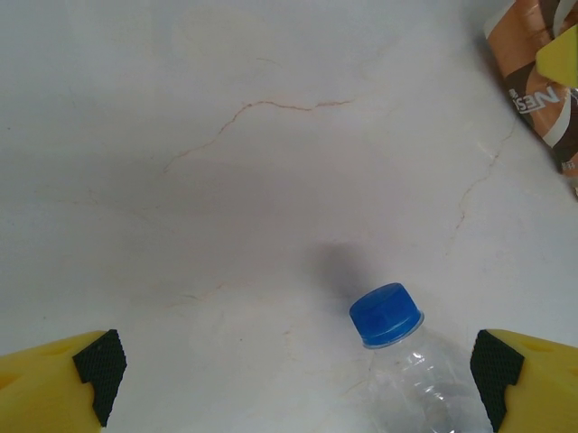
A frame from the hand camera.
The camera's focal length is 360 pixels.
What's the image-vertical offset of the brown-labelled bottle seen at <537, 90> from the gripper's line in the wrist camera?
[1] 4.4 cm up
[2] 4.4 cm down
1
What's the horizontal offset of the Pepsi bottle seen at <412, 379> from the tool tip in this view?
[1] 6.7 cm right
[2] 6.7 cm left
1
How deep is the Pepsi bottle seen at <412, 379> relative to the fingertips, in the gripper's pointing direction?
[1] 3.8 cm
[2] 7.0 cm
2
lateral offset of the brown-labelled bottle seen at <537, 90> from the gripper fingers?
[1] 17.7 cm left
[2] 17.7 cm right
2
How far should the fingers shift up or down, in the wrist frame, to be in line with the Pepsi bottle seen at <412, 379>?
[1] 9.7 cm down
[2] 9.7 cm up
1
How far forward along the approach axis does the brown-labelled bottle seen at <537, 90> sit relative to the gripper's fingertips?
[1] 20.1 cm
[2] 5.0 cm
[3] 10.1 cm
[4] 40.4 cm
1
